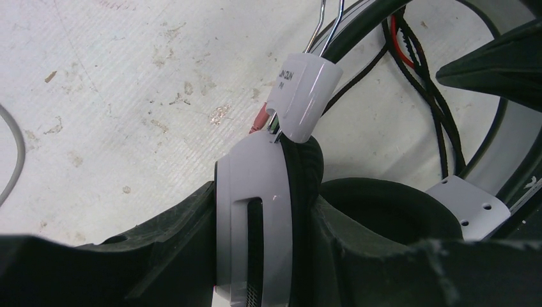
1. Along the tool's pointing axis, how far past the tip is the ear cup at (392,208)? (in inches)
0.3
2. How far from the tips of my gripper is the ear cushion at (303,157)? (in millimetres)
42
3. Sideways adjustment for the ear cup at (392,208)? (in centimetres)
right: 8.5
